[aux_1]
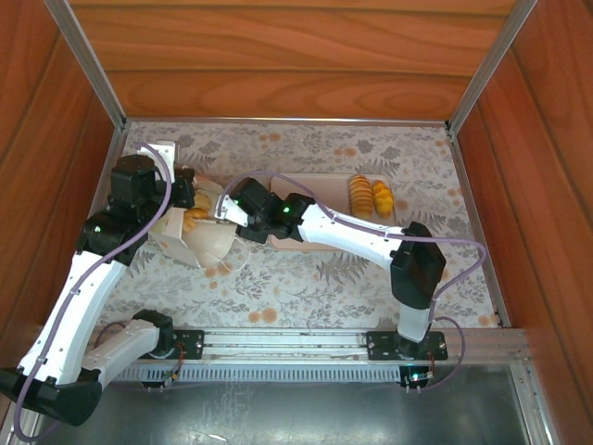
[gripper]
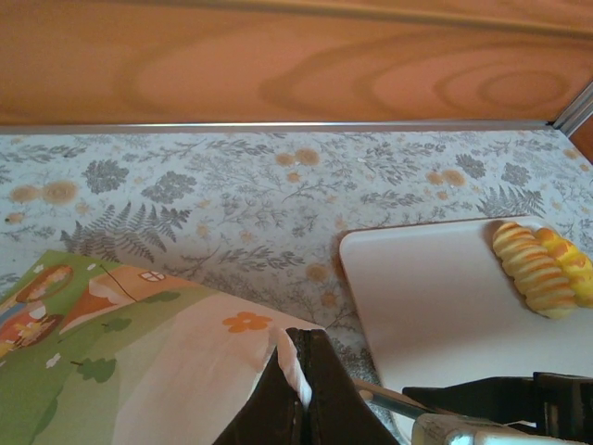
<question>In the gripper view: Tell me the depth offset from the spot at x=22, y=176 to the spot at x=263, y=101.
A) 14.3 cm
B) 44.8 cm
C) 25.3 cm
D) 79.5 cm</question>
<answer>A)</answer>
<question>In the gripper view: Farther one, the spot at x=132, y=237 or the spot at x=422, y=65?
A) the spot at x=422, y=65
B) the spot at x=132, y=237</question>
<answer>A)</answer>
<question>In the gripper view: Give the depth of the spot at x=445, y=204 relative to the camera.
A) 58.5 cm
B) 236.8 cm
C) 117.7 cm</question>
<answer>A)</answer>
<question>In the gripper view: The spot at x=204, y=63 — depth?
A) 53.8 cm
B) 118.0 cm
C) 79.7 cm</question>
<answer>A)</answer>
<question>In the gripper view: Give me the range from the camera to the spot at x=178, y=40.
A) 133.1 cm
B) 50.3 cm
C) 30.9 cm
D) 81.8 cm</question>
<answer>B)</answer>
